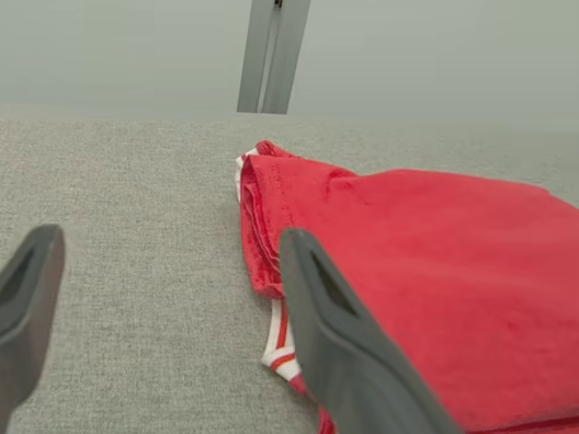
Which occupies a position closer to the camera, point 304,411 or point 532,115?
point 304,411

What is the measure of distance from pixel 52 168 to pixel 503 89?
0.756 meters

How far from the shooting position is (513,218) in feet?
1.093

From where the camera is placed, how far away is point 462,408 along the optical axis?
0.728ft

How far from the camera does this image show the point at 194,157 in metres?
0.392

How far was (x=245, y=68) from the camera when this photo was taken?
0.793 metres

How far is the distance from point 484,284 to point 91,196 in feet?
0.717

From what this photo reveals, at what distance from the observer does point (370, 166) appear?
42.9 cm

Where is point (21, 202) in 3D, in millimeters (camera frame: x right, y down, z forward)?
(-163, -9, 302)

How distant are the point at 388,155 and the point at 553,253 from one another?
17.5cm

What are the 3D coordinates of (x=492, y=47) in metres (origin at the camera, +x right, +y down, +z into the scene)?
(0.287, -0.247, 0.863)

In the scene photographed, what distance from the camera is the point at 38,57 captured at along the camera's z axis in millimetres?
702

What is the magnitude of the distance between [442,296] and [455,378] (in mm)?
38

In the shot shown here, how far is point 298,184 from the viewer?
31.1 cm

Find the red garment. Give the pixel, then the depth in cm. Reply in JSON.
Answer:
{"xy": [495, 299], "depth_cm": 25.9}

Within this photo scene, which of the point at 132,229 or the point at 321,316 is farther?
the point at 132,229

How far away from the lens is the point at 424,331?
0.233 metres

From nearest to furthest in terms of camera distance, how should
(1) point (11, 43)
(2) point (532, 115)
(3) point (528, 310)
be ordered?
1. (3) point (528, 310)
2. (1) point (11, 43)
3. (2) point (532, 115)
